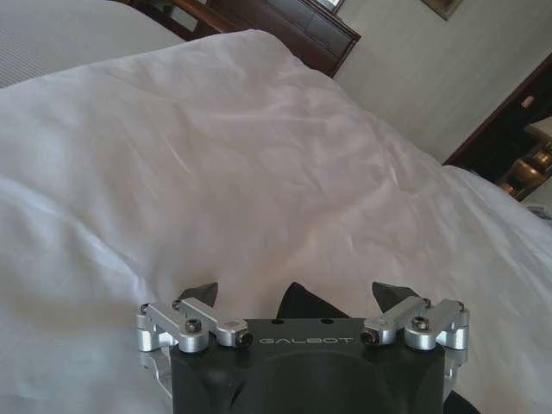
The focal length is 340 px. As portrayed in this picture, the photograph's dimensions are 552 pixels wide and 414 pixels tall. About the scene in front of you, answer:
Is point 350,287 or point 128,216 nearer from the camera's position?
point 128,216

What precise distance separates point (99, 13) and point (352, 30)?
7.037 feet

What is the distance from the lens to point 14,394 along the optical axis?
0.114 metres

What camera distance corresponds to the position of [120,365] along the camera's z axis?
0.490ft

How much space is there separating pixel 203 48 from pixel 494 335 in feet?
2.002

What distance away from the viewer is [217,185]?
264 millimetres

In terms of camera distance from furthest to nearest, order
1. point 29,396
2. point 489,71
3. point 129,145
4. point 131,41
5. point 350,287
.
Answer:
point 489,71, point 131,41, point 350,287, point 129,145, point 29,396

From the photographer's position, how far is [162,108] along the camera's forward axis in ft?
0.981

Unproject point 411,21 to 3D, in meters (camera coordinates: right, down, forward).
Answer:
(1.181, -1.678, 2.978)

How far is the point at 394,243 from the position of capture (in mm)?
429

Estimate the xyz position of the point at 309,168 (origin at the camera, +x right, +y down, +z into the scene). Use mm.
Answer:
(42, -57, 453)

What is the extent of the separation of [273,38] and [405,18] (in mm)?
2294

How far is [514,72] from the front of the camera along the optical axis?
311.8cm

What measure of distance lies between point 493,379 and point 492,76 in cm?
362.5

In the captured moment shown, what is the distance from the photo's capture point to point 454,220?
29.13 inches

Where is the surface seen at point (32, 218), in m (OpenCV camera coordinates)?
(-0.105, 0.003, 0.144)

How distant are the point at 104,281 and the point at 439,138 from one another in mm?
3813

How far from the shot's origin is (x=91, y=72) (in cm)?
27.7

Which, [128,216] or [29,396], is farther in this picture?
[128,216]

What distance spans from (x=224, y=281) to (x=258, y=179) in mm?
130

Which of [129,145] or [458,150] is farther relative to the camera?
[458,150]

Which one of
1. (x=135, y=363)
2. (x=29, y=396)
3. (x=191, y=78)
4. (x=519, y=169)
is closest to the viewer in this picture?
(x=29, y=396)

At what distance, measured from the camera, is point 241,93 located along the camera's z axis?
0.544m
